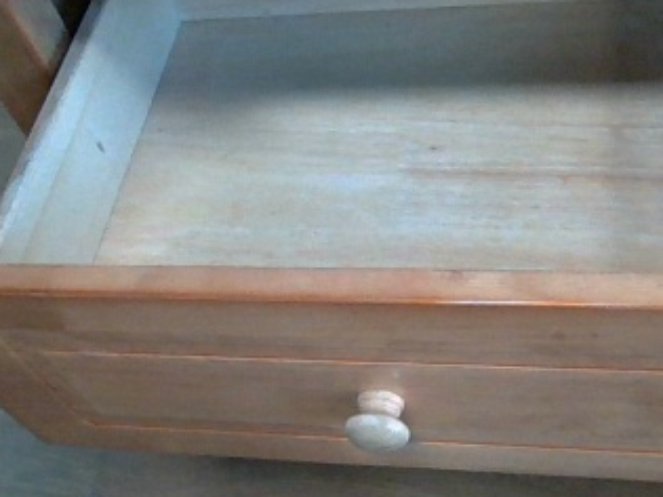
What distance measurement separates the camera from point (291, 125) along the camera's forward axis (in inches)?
18.61

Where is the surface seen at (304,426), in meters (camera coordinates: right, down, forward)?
(-0.012, 0.076, 0.354)

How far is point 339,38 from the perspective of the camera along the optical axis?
0.51 metres

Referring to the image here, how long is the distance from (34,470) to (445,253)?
480 mm

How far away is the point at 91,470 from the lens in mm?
709

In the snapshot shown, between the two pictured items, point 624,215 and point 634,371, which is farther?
point 624,215

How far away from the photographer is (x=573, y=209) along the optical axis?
0.41 meters

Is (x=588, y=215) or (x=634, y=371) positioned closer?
(x=634, y=371)

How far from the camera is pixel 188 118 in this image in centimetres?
49.0

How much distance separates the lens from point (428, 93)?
0.47m

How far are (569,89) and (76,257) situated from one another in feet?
0.88

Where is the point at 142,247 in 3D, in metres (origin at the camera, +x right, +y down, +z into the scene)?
(-0.098, 0.000, 0.441)

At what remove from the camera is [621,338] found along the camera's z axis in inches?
10.36

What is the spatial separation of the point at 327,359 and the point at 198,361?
5.1 centimetres

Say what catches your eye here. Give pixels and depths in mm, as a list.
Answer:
- drawer (426, 291): 265 mm

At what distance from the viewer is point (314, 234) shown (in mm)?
427
